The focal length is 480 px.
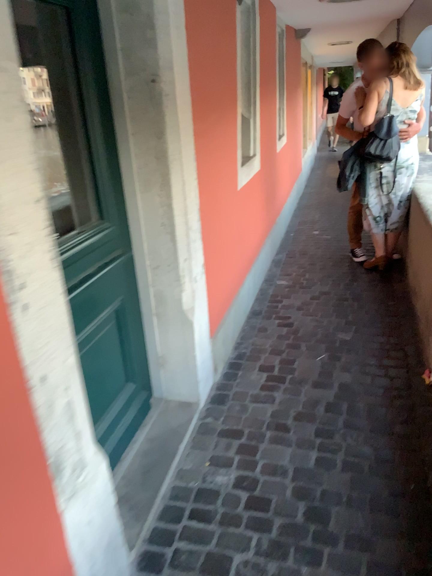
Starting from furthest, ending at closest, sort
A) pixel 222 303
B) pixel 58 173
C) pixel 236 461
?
pixel 222 303 > pixel 236 461 > pixel 58 173

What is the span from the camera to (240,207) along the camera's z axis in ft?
10.0

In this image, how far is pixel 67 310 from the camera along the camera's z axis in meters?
1.17

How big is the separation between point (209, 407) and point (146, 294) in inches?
24.8

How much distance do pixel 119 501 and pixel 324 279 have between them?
2527mm

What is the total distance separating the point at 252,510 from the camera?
5.55 feet

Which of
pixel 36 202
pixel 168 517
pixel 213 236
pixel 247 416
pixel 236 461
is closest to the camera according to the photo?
pixel 36 202

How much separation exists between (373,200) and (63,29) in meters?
2.70

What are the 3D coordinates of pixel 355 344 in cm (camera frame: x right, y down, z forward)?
(81, 36, 278)

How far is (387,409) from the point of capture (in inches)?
86.2

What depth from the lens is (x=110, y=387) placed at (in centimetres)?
190

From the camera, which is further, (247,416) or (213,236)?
(213,236)

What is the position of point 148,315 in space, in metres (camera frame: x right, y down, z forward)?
(-0.30, 0.15, 2.18)

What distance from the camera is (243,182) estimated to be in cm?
315

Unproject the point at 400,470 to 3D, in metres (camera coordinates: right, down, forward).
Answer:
(0.71, 0.72, 1.84)

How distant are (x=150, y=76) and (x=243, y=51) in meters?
1.40

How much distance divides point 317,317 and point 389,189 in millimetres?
1253

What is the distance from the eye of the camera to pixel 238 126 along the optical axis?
290 centimetres

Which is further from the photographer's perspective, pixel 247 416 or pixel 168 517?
pixel 247 416

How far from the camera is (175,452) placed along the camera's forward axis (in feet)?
6.50

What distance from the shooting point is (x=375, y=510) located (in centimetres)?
166

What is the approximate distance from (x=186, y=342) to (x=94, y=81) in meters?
1.14

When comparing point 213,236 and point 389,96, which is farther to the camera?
point 389,96
